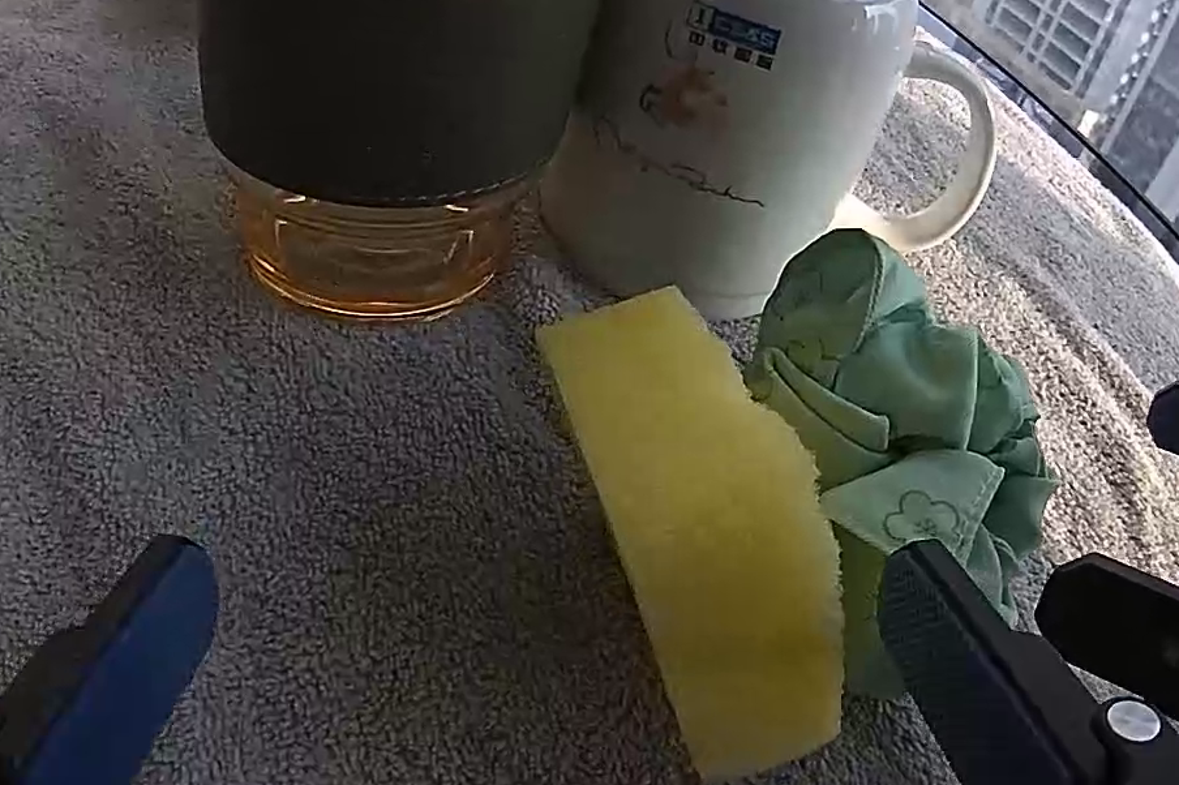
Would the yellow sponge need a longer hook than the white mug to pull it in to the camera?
no
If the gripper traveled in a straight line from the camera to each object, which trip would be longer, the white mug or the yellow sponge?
the white mug
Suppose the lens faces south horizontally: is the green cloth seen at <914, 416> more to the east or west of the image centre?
west
